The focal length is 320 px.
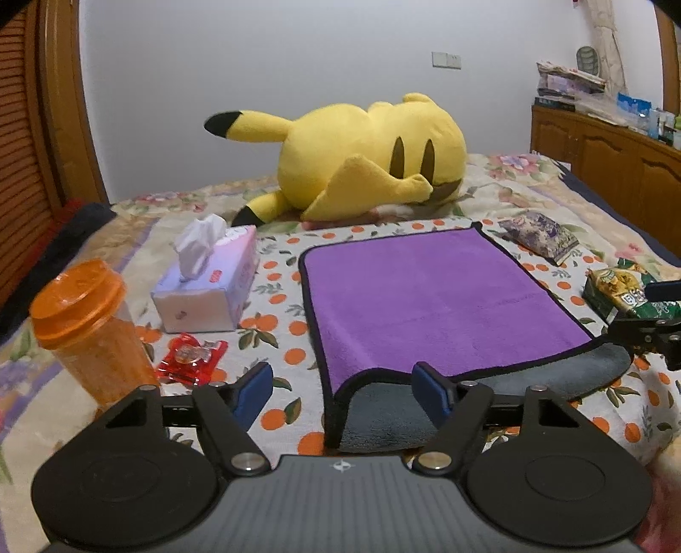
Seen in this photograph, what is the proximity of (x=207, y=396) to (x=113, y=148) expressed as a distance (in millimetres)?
1877

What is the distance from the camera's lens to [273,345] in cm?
29.5

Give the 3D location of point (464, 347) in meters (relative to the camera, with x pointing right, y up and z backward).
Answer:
(0.111, -0.048, -0.273)

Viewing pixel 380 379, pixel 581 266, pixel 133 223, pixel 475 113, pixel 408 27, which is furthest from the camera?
pixel 475 113

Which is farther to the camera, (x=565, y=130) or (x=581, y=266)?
(x=565, y=130)

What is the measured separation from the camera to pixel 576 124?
3.605 feet

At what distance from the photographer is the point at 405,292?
0.35 metres

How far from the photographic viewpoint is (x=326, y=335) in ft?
0.96

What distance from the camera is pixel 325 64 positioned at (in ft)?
4.03

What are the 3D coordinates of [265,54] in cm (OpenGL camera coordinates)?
(-37.4, 114.3, -115.3)

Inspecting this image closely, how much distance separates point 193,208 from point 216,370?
0.57 m

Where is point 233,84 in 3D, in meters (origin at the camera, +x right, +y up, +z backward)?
(-0.535, 1.017, -1.212)

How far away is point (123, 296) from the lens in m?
0.18

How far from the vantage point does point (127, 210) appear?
26.14 inches

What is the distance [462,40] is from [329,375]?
1802 millimetres

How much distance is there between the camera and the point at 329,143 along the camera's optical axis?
0.50 metres

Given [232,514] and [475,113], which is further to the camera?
[475,113]

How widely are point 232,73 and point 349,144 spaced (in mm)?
1179

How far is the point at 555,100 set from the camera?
1.20 metres

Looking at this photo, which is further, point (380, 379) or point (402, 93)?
point (402, 93)

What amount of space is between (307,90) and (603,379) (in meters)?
1.58

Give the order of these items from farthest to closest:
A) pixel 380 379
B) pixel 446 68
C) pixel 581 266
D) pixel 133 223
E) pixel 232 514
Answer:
pixel 446 68 > pixel 133 223 > pixel 581 266 > pixel 380 379 > pixel 232 514

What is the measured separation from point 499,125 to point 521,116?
178mm
